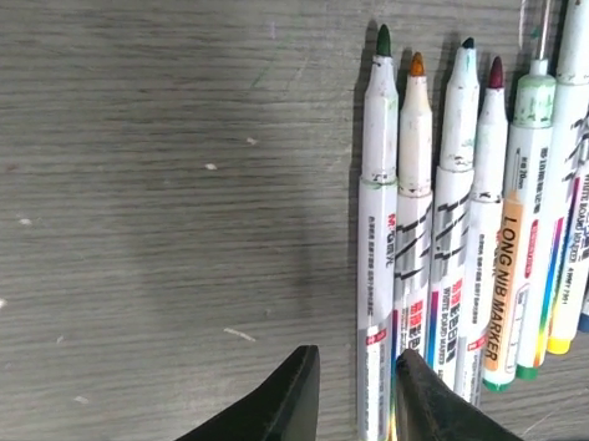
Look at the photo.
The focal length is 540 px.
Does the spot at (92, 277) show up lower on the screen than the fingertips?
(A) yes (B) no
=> B
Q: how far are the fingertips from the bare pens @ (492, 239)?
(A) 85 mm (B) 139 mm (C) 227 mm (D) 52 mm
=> D
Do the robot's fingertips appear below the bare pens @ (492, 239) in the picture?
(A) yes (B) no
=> A
